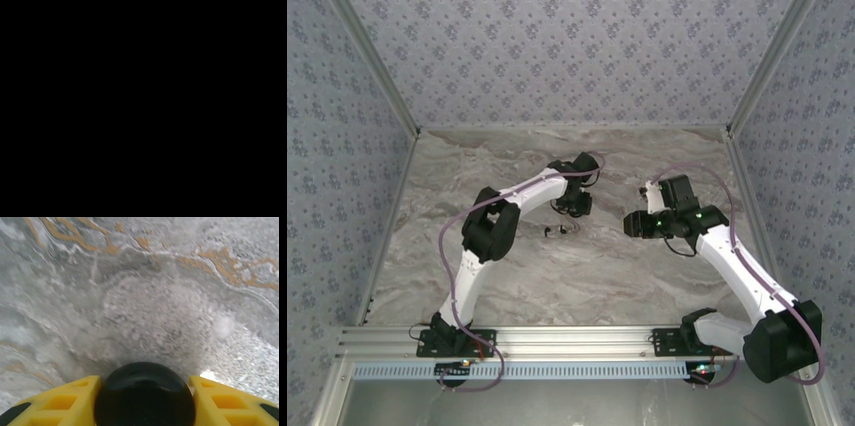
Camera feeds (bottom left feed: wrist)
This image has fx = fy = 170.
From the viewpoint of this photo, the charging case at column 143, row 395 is 0.071 meters away.
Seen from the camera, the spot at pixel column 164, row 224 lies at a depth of 0.080 meters.
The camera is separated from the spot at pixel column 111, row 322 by 0.088 meters.
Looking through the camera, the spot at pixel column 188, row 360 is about 0.096 meters away.
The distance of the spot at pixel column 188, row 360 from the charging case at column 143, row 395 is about 0.036 meters.
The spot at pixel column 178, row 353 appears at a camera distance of 0.094 meters.
